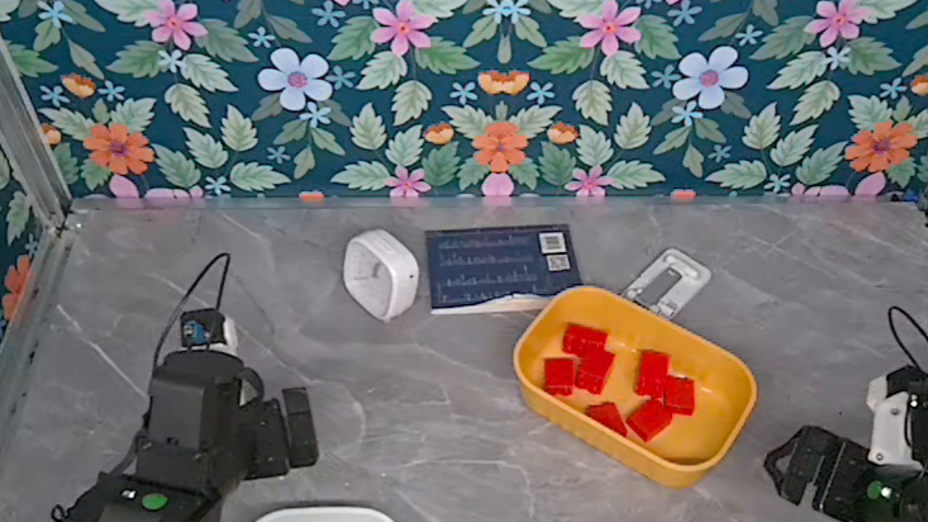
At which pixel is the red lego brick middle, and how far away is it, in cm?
(652, 368), 103.5 cm
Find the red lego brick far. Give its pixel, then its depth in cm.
(588, 346), 105.2 cm
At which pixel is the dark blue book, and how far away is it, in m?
(469, 270), 1.139 m
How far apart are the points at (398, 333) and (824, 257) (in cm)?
54.6
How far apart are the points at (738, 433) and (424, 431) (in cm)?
32.8
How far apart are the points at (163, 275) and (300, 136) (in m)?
0.244
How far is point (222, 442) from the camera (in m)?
0.663
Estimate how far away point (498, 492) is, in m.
0.962
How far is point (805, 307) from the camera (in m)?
1.121
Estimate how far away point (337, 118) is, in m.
1.161
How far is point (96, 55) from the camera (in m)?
1.086
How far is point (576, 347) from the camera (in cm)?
106.1
